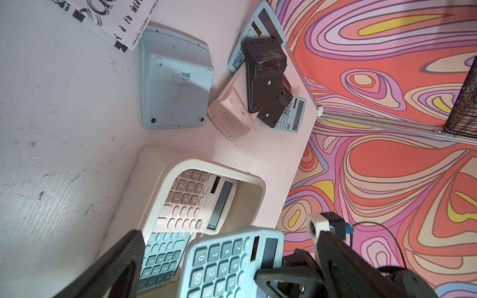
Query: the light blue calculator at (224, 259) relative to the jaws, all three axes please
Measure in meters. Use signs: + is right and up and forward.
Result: [-0.020, -0.127, +0.067]
